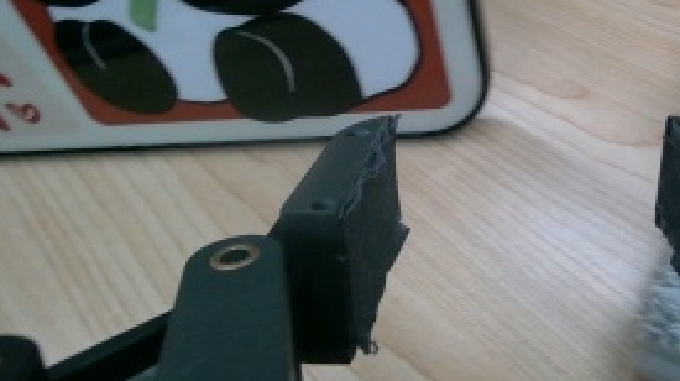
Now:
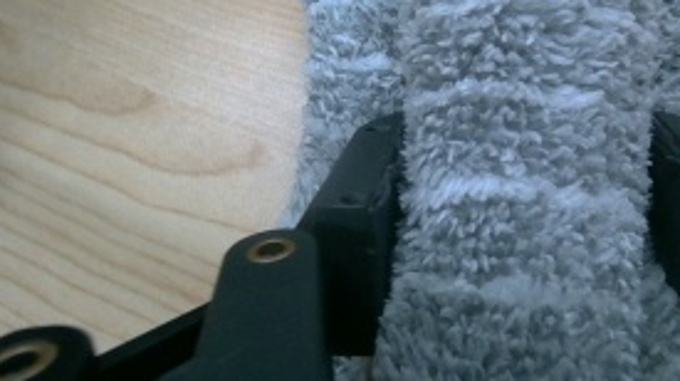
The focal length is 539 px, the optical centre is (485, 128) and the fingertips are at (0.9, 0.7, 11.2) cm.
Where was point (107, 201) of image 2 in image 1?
[564, 151]
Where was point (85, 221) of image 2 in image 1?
[550, 160]
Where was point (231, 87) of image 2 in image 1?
[641, 94]
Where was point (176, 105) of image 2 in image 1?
[604, 99]
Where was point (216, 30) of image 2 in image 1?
[627, 56]
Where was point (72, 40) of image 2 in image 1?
[530, 48]
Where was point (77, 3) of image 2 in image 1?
[530, 25]
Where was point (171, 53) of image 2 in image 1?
[598, 66]
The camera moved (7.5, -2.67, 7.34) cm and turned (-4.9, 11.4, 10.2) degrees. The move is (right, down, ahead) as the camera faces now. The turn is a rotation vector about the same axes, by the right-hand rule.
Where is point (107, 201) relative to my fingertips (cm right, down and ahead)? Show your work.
Match in image 1: (564, 151)
Lens distortion: small
With the camera's turn undone = (564, 151) rotated by (4.9, -11.4, -10.2) degrees = (455, 100)
Shift in x = 455 - 107 = 348 px
Pixels from centre = 455 - 485 = -30 px
Depth = (focal length * move right - pixels from centre * move ahead) / shift = (539 * 7.5 - (-30) * 7.34) / 348 = (4042.5 - (-220.2)) / 348 = 4262.7 / 348 = 12.2 cm
Right of the camera ~ -8.7 cm
Down from the camera ~ 1.7 cm
Offset = (right, down, depth) - fingertips = (-8.7, 1.7, 12.2) - (0.9, 0.7, 11.2) = (-9.6, 1.0, 1.0) cm
Between the fingers? no
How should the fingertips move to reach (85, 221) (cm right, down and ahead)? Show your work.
Match in image 1: (550, 160)
Lens distortion: small
With the camera's turn undone = (550, 160) rotated by (4.9, -11.4, -10.2) degrees = (443, 111)
Shift in x = 443 - 85 = 358 px
Pixels from centre = 443 - 485 = -42 px
Depth = (focal length * move right - pixels from centre * move ahead) / shift = (539 * 7.5 - (-42) * 7.34) / 358 = (4042.5 - (-308.28)) / 358 = 4350.78 / 358 = 12.2 cm
Right of the camera = (x - centre x) * depth / focal length = (85 - 485) * 12.2 / 539 = -9.1 cm
Down from the camera = (y - centre y) * depth / focal length = (221 - 128) * 12.2 / 539 = 2.1 cm
Offset = (right, down, depth) - fingertips = (-9.1, 2.1, 12.2) - (0.9, 0.7, 11.2) = (-10.0, 1.4, 1.0) cm
Between the fingers? no
